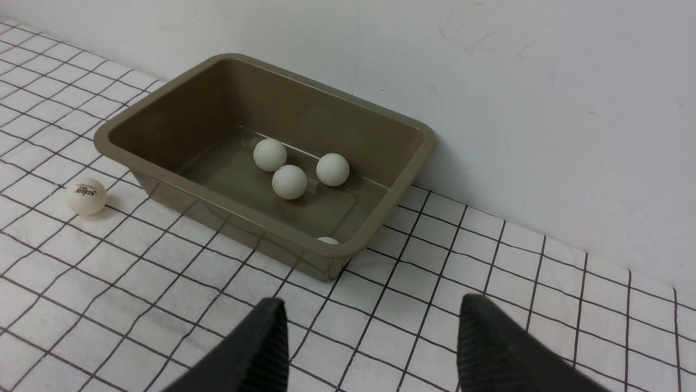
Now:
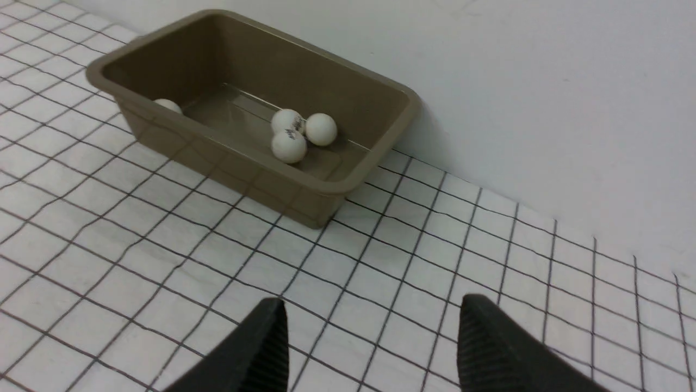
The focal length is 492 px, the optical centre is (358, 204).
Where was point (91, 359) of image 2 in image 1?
out of view
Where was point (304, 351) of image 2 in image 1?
out of view
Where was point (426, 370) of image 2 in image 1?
out of view
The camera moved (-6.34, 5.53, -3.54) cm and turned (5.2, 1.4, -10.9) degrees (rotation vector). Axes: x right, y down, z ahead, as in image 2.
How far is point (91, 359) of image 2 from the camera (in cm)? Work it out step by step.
Same point in image 1: out of view, so can't triangulate
Depth by eye ~ 37.6 cm
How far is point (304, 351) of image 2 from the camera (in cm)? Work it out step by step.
Same point in image 1: out of view, so can't triangulate
Depth by eye ~ 42.9 cm
